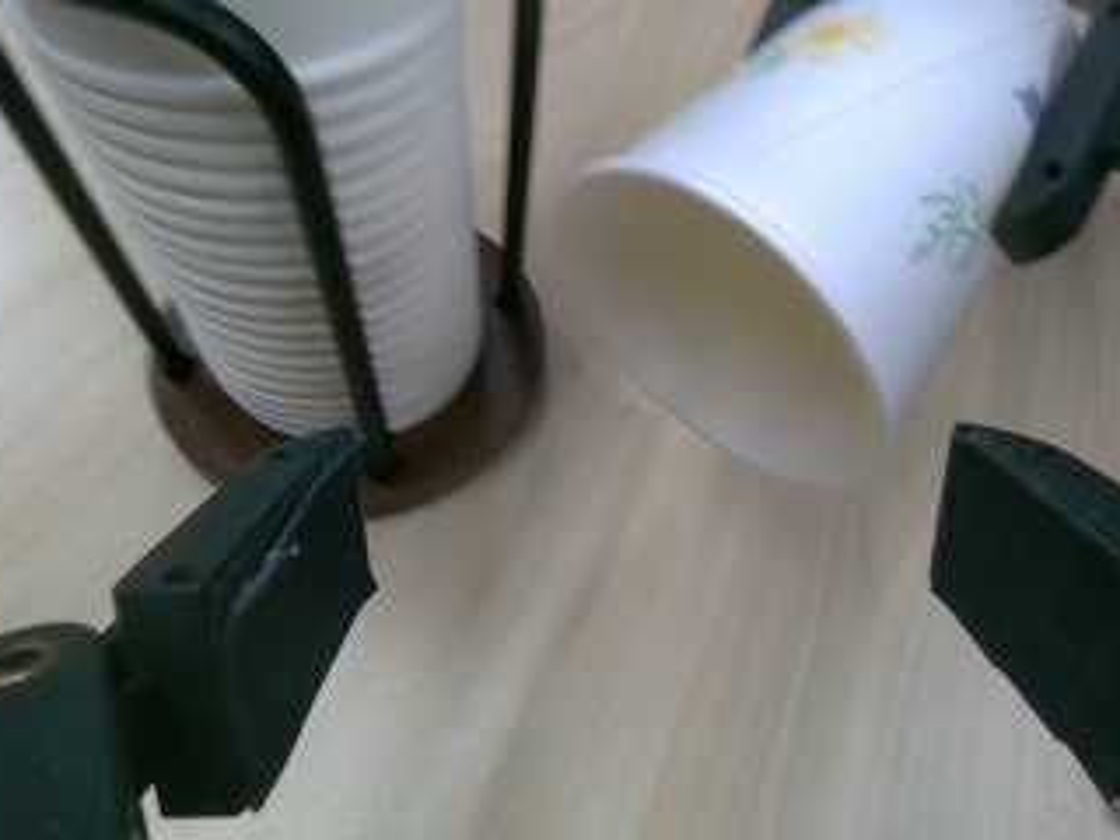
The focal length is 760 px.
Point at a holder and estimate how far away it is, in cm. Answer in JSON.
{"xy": [425, 460], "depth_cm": 19.3}
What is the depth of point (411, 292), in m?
0.162
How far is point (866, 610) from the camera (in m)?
0.196
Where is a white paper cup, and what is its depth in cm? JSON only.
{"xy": [775, 239], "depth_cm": 9.8}
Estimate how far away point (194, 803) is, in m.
0.069
